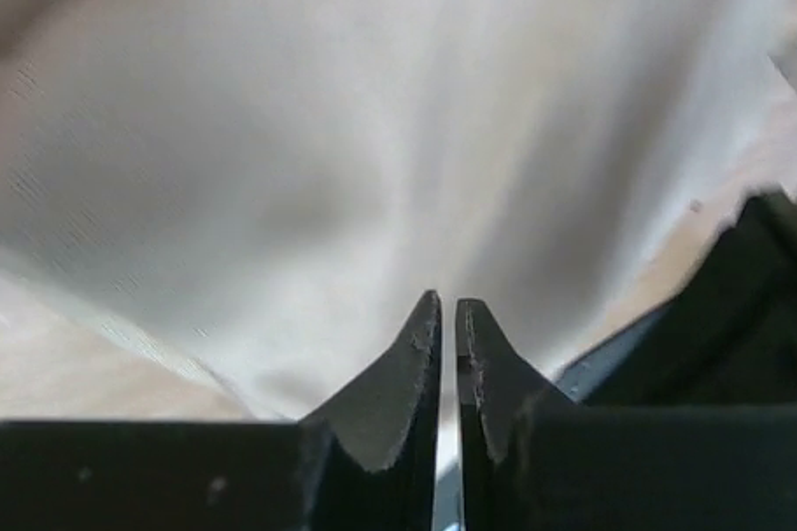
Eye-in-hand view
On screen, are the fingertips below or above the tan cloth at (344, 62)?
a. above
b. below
b
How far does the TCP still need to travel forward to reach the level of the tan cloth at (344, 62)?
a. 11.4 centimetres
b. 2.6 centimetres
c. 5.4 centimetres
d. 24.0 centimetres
c
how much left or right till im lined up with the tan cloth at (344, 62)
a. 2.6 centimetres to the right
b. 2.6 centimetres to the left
b
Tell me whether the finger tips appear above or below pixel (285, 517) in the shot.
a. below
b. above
b
